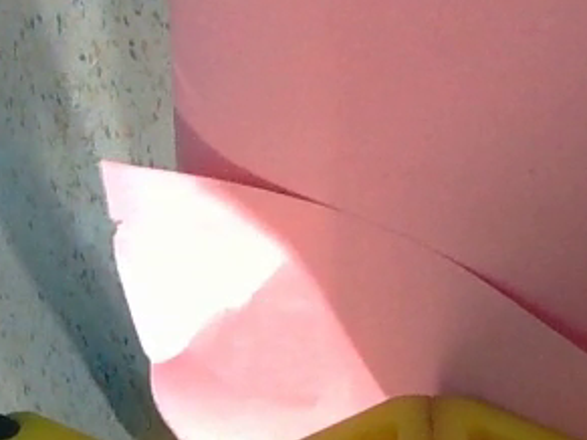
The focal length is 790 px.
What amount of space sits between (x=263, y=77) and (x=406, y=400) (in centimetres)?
4.9

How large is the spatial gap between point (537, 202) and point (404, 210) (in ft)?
0.07

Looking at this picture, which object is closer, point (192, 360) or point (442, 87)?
point (442, 87)

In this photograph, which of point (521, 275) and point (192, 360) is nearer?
point (521, 275)

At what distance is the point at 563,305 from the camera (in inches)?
3.04

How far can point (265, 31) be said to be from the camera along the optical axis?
109mm

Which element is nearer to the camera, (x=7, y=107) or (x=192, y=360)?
(x=192, y=360)

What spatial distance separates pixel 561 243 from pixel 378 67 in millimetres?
31

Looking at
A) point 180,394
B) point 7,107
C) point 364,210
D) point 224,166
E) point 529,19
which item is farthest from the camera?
point 7,107

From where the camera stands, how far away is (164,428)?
0.17 meters

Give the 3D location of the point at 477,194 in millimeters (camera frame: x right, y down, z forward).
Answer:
(20, -3, 83)

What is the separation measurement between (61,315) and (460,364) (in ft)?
0.48

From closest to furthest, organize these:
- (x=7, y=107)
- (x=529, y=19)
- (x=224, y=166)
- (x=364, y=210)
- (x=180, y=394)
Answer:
(x=529, y=19)
(x=364, y=210)
(x=224, y=166)
(x=180, y=394)
(x=7, y=107)

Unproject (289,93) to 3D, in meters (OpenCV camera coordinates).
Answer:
(0.000, -0.017, 0.108)

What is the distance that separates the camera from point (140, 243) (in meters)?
0.15

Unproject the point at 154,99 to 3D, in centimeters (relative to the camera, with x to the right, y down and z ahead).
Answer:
(-2.4, -2.1, 14.4)

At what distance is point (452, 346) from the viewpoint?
9.2 cm

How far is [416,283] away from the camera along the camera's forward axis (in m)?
0.09

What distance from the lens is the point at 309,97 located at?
0.10 meters

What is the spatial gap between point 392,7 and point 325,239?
1.33 inches

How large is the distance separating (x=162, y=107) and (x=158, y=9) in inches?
0.68

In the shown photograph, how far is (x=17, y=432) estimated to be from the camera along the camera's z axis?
16.7 cm

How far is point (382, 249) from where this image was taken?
98 millimetres
